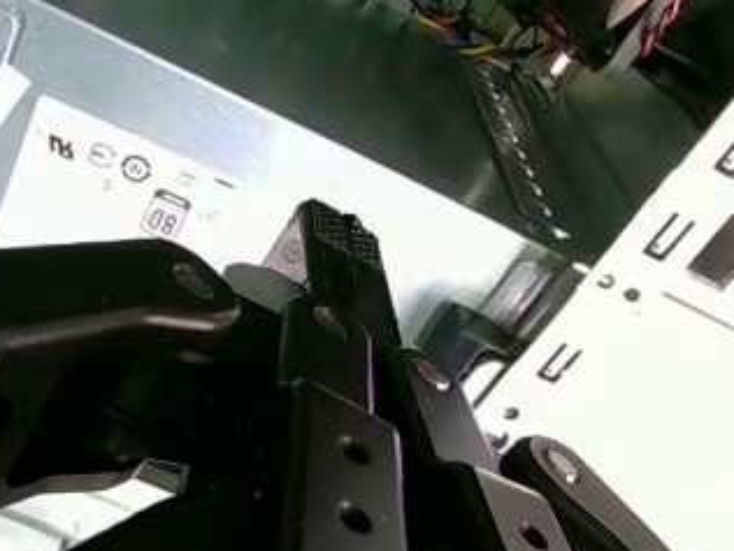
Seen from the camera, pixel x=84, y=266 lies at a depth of 10 centimeters.
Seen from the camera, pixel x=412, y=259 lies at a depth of 22 centimeters.
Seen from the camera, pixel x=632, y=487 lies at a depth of 48 centimeters.
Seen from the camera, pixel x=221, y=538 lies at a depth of 8 centimeters.
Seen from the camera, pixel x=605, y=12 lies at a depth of 24 centimeters.
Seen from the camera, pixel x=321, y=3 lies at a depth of 29 centimeters.
